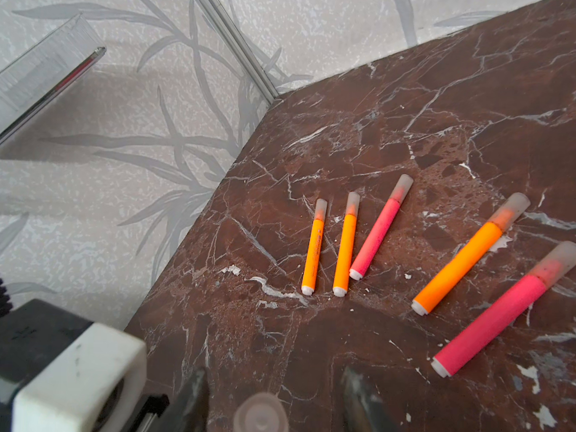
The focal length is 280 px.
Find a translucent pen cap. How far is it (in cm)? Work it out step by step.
Location: (510, 211)
Opposite edges: (497, 225), (524, 195)
Size in pixels = √((524 - 497)² + (225 - 195)²) = 40 px
Real size ≈ 3.5 cm
Distance = focal length × real size / size in pixels = 280 × 3.5 / 40 = 24.5 cm
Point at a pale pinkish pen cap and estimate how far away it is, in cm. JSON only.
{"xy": [320, 216], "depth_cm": 39.2}
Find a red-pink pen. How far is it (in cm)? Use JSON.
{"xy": [566, 254], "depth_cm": 20.8}
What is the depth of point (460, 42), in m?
0.44
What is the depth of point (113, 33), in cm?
57.6
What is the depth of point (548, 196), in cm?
24.9
